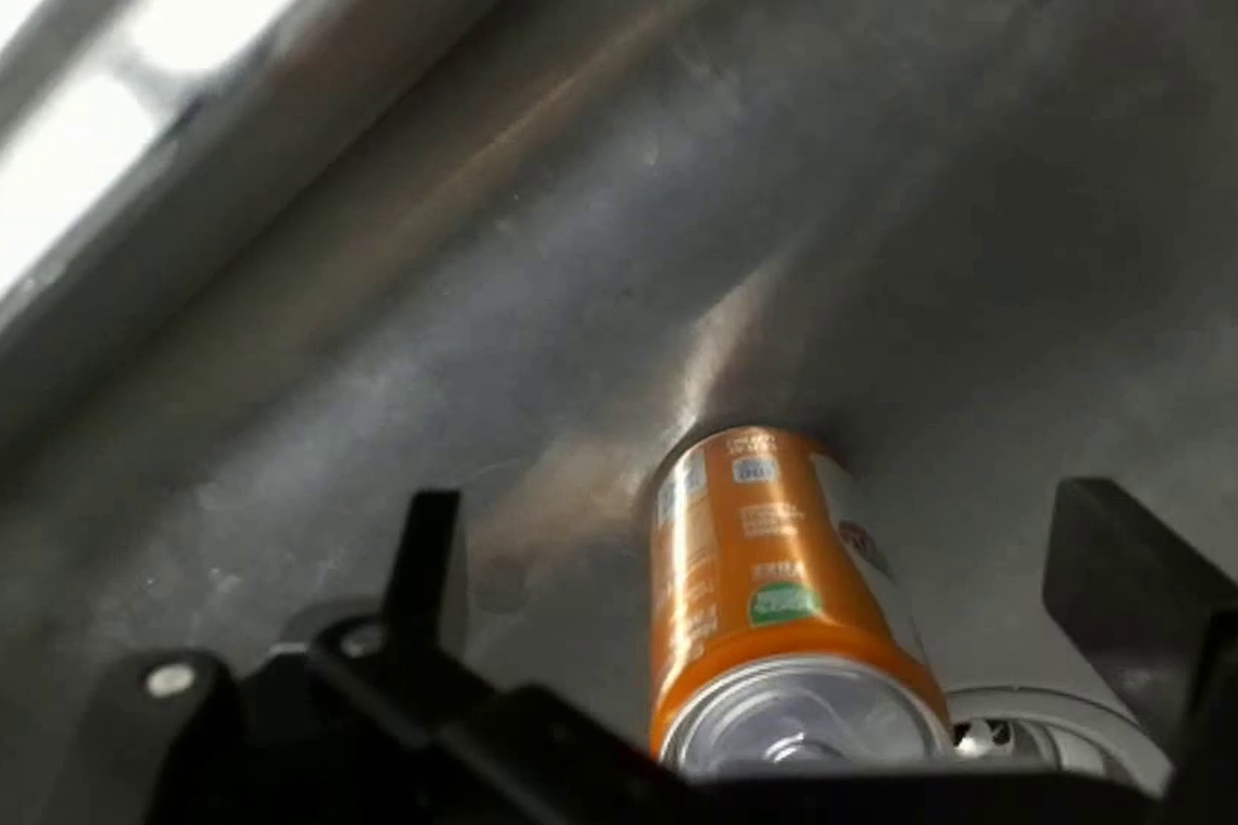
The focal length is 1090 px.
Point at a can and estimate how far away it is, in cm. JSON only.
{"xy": [790, 676], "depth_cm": 19.2}
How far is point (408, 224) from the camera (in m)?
0.273
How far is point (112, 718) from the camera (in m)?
0.103
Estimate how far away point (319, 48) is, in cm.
14.5
